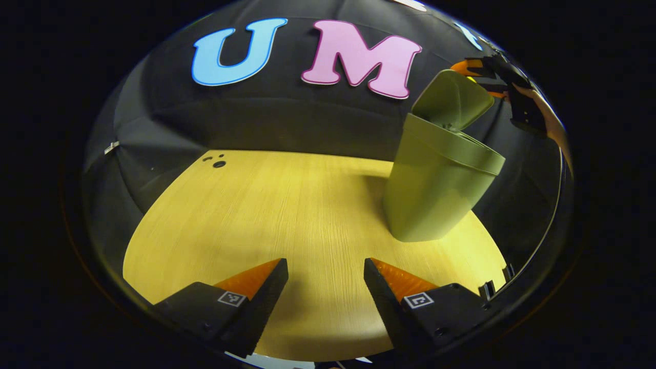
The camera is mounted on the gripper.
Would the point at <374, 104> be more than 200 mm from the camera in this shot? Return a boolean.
True
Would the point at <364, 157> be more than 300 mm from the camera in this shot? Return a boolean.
True
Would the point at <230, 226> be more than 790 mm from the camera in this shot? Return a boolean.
False
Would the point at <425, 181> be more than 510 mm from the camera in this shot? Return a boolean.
False
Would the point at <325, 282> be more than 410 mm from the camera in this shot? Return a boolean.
False
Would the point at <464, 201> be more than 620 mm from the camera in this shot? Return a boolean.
False
